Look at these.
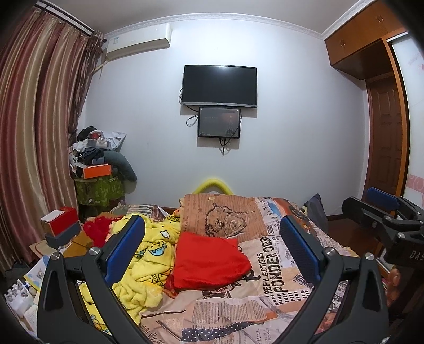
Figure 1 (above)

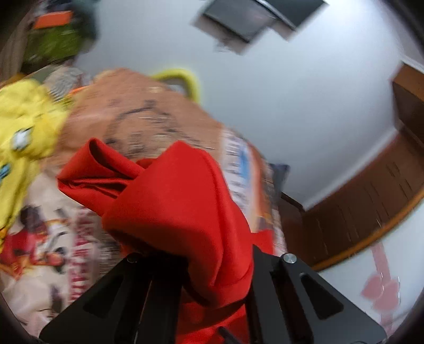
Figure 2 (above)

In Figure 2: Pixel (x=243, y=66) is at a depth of 0.87 m.
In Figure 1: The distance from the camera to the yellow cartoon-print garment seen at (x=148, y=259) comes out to 0.42 m.
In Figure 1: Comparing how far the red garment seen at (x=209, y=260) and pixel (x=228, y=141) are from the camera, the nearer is the red garment seen at (x=209, y=260).
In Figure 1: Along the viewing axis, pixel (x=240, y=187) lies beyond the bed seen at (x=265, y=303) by 1.27 m.
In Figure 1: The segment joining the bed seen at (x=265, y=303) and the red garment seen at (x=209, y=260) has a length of 0.24 m.
